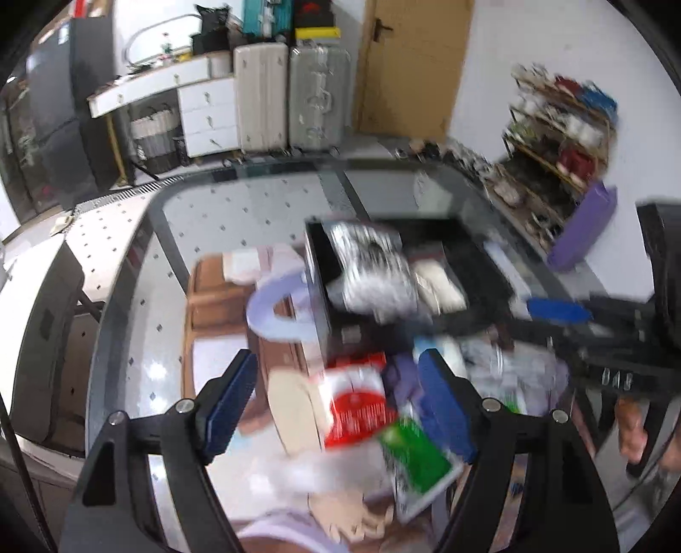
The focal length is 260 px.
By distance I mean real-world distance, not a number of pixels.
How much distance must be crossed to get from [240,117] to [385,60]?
1214mm

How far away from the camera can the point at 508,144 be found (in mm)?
1334

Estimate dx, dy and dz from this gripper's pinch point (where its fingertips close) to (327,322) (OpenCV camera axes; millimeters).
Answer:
(-7, -10, 36)

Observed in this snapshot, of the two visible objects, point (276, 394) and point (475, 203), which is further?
point (475, 203)

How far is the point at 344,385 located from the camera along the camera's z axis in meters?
0.190

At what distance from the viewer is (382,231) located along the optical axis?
0.240 m

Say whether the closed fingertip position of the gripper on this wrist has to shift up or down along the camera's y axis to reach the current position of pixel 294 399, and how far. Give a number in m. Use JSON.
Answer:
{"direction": "down", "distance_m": 0.062}

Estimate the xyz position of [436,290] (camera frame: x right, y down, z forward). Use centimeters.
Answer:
(10.3, 0.8, 26.2)

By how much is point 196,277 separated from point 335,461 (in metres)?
0.242

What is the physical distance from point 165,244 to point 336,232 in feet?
0.931

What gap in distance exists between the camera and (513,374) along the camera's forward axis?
0.734 ft

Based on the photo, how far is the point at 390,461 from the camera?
15.6cm

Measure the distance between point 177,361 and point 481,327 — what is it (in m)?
0.301

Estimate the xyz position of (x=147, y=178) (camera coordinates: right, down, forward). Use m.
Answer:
(-1.321, -0.723, 1.346)

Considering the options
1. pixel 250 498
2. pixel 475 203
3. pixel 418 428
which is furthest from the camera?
pixel 475 203

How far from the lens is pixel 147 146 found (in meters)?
1.197

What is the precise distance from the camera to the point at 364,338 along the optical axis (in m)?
0.183

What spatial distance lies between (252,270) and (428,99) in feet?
7.638

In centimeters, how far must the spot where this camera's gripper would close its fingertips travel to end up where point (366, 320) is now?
4.4

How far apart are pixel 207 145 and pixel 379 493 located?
1.755 meters

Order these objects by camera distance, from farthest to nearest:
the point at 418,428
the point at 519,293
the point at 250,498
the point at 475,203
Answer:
the point at 475,203 > the point at 519,293 > the point at 418,428 > the point at 250,498

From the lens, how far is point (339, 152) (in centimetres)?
159.8

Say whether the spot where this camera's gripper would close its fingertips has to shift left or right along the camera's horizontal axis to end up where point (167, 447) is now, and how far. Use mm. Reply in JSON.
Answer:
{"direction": "left", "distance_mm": 45}

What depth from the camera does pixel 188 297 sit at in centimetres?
25.3

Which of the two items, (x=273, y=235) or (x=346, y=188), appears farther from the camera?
(x=346, y=188)

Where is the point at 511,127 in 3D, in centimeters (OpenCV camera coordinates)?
(105.1, -94.7, 112.1)

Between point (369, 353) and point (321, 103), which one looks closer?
point (369, 353)
